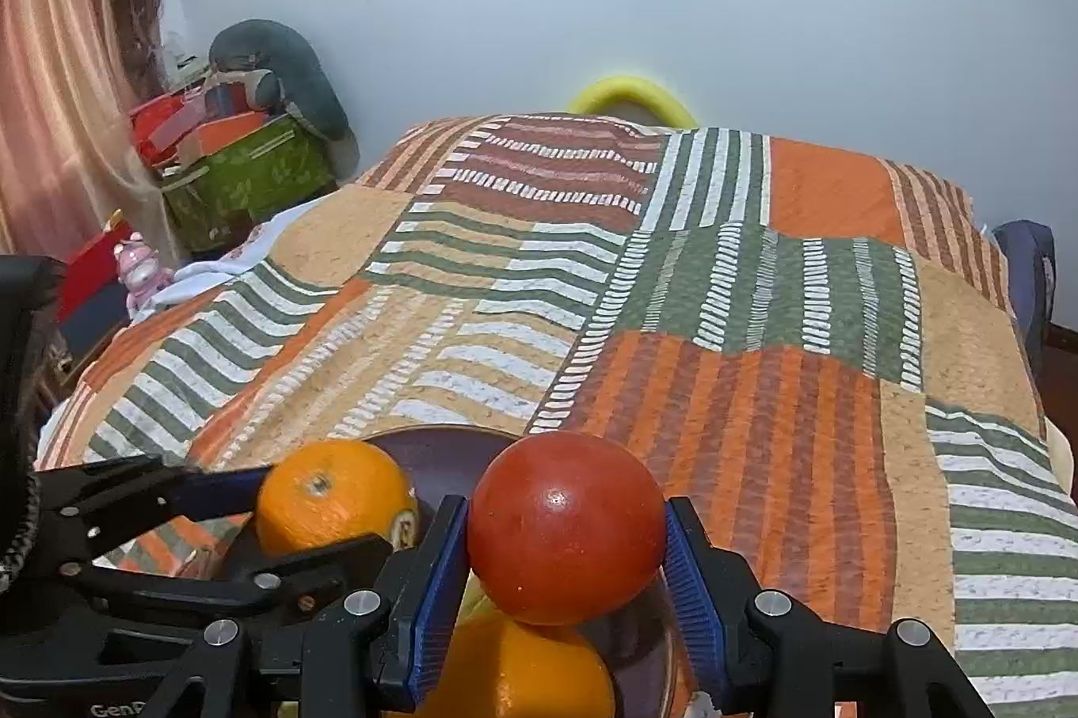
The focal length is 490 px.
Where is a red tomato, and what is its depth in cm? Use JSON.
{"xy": [568, 528], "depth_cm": 9.5}
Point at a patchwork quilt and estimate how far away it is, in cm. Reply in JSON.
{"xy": [775, 382], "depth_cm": 23.7}
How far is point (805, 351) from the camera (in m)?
0.245
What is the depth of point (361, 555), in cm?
13.7
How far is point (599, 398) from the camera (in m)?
0.250
